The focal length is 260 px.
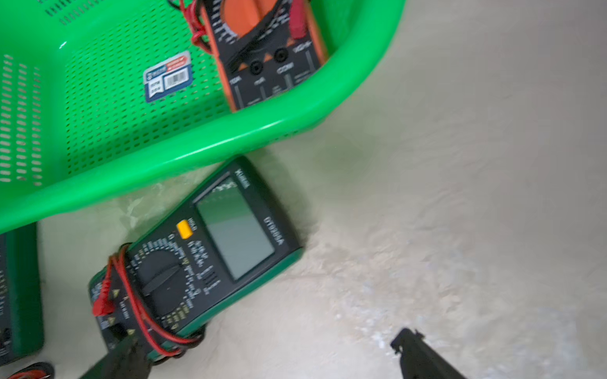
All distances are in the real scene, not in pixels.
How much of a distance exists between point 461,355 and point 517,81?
166mm

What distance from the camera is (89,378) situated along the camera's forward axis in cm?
6.3

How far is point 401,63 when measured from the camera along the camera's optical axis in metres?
0.21

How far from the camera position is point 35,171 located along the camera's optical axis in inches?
9.56

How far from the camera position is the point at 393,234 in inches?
7.49

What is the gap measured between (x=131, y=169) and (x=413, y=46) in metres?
0.21

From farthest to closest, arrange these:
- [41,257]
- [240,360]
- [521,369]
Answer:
[41,257]
[240,360]
[521,369]

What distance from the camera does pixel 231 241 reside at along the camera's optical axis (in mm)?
182

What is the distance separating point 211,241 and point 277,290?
0.202 feet

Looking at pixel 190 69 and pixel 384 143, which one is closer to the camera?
pixel 384 143

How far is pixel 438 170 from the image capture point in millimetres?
192

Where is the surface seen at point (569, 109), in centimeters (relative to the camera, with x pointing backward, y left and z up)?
(-18.4, -15.9, 4.4)

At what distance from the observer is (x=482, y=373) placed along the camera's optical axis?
6.54 inches

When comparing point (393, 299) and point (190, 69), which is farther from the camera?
point (190, 69)

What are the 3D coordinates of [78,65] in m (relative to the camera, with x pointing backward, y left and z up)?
(-0.279, 0.261, 0.134)

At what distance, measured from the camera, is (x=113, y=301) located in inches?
7.46

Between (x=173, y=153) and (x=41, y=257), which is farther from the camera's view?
(x=41, y=257)

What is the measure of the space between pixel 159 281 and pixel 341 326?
0.14 meters

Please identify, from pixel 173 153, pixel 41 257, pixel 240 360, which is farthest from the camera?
pixel 41 257

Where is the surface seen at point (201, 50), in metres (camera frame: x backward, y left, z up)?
(-0.245, 0.098, 0.123)

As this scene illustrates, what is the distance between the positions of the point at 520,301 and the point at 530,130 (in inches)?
3.87

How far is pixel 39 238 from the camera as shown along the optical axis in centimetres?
26.7

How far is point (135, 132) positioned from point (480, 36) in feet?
0.97
